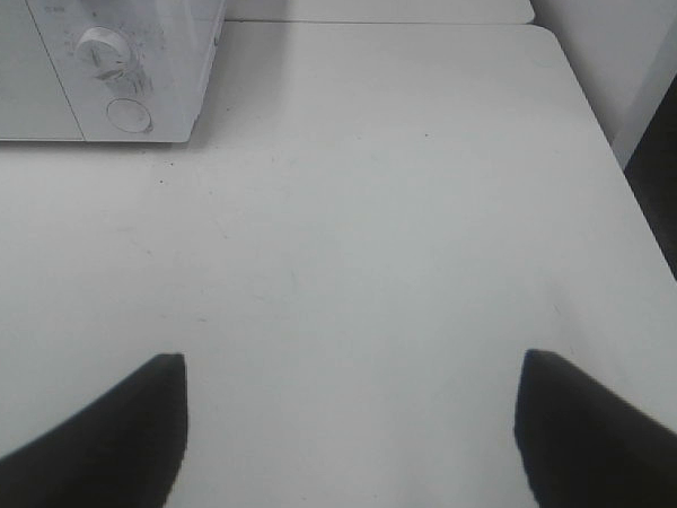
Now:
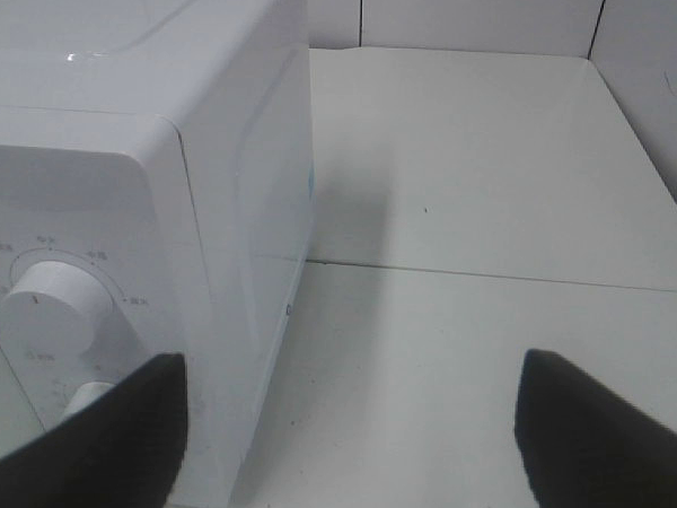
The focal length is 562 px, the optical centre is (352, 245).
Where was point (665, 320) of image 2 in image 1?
[492, 39]
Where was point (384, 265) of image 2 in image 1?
[288, 18]
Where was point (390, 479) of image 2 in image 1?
[297, 131]
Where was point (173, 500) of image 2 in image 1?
[152, 139]
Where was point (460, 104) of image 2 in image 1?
out of view
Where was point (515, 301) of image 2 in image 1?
[387, 35]
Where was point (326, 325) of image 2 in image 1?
[246, 56]
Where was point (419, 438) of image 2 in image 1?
[316, 111]
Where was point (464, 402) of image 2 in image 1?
[347, 92]
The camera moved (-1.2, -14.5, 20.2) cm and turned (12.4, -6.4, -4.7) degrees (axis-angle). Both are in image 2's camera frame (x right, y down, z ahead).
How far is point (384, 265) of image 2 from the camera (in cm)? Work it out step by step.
Match in image 1: (288, 18)
Lens distortion: small
Without the rotation = (288, 18) rotated by (-12.4, 6.4, 4.7) degrees = (366, 149)
Disparity in y = 149 − 265 = -116 px
Pixels from centre = 149 − 245 = -96 px
Depth = (focal length × move down − pixels from centre × move ahead) ÷ disparity = (562 × (-14.5) − (-96) × 20.2) ÷ (-116) = (-8149 − (-1939.2)) ÷ (-116) = -6209.8 ÷ (-116) = 53.5 cm
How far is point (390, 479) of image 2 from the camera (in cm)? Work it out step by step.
Match in image 1: (297, 131)
Lens distortion: small
Without the rotation = (297, 131) rotated by (-12.4, 6.4, 4.7) degrees = (365, 253)
Disparity in y = 253 − 479 = -226 px
Pixels from centre = 253 − 245 = 8 px
Depth = (focal length × move down − pixels from centre × move ahead) ÷ disparity = (562 × (-14.5) − 8 × 20.2) ÷ (-226) = (-8149 − 161.6) ÷ (-226) = -8310.6 ÷ (-226) = 36.8 cm
